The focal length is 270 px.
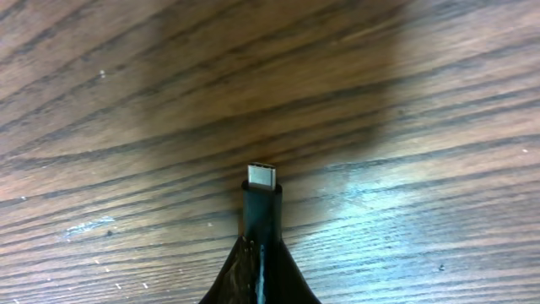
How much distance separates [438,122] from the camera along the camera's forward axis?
0.233 feet

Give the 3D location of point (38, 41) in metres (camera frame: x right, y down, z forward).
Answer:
(-0.061, -0.029, 0.072)

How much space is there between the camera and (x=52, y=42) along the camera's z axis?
0.235 ft

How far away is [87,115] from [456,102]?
0.102 meters

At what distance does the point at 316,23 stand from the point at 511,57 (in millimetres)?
46

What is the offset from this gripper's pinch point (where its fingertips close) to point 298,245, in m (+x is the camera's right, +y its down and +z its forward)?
(0.011, -0.002, 0.001)

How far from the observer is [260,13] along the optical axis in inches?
2.50

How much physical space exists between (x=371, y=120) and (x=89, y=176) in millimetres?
91

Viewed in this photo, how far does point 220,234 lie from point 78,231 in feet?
0.185

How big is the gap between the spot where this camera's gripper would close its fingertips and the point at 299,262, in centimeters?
1.4

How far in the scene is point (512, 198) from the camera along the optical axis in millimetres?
79

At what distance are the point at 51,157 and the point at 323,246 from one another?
95mm

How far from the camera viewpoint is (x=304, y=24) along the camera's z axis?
64mm

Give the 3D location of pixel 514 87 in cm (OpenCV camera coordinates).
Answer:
(6.0, -1.5, 6.5)

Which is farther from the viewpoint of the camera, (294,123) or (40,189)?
(40,189)

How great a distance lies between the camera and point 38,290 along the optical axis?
124 millimetres

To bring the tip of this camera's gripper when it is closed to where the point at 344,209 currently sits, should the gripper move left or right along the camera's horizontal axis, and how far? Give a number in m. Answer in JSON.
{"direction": "right", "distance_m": 0.025}

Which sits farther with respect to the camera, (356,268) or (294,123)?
(356,268)

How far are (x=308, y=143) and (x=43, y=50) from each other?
76 millimetres

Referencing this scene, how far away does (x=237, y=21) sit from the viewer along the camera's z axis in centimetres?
6.5

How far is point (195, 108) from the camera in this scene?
0.249ft

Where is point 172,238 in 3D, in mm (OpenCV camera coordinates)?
(-35, 32, 100)

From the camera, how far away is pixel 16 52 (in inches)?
2.90

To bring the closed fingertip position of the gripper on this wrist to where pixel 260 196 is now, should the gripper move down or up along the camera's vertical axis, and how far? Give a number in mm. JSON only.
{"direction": "up", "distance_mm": 22}

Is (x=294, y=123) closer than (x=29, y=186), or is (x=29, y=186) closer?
(x=294, y=123)
